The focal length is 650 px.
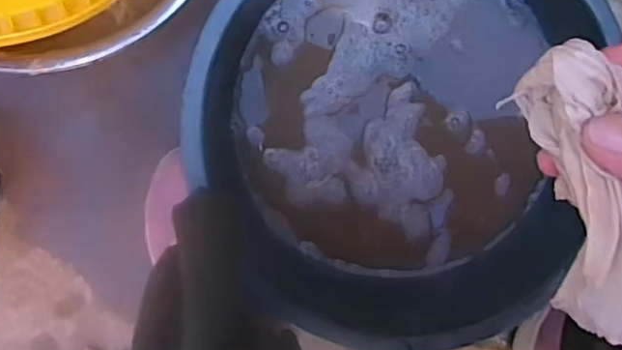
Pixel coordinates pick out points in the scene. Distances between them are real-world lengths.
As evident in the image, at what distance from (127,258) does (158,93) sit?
177 millimetres

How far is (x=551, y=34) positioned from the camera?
24.83 inches

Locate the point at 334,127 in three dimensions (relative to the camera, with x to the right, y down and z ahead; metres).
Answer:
(0.025, -0.050, 0.657)

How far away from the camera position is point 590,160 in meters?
0.22

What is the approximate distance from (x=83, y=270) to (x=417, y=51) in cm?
41.8

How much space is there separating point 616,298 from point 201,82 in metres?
0.41

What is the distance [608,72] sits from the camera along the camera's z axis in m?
0.21

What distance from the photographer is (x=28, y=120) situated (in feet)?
2.20

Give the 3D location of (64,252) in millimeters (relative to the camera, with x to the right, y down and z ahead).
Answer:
(-256, 76, 720)

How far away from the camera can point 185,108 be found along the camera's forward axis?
55.6 cm

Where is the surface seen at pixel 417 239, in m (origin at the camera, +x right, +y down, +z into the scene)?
(0.112, 0.063, 0.686)

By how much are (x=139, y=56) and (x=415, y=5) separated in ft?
0.92

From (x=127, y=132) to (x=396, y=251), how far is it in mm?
302

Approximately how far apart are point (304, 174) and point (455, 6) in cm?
22.7

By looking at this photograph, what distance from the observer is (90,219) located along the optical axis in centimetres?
70.9

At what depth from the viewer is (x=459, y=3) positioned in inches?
24.77

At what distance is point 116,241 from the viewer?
71.2cm

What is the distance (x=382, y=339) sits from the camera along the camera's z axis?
2.023 ft
